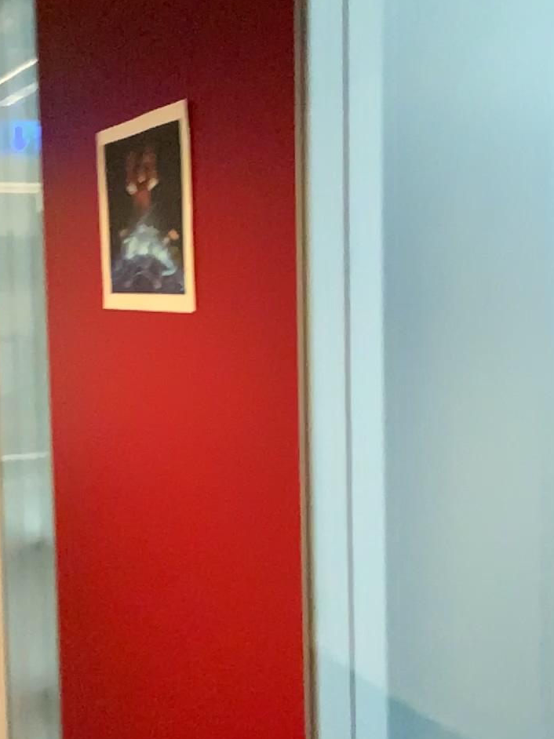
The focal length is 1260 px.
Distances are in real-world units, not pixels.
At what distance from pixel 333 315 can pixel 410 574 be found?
0.30 meters

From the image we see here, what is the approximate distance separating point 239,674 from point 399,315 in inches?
20.5

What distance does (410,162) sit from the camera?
4.49 feet

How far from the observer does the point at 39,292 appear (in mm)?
2650

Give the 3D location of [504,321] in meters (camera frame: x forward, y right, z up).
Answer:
(1.23, 0.22, 0.05)

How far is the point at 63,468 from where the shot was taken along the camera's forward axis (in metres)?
2.21

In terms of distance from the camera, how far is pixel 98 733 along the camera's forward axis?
2.16m

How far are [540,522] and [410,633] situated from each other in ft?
0.99

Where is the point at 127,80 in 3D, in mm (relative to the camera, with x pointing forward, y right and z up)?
(1816, -216, 419)

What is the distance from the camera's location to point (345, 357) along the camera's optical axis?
55.4 inches

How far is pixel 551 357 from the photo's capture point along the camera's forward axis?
1.12 metres

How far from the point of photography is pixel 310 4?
140 centimetres

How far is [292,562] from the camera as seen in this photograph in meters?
1.49

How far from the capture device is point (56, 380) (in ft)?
7.24

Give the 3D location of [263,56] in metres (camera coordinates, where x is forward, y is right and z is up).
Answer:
(1.43, -0.02, 0.35)
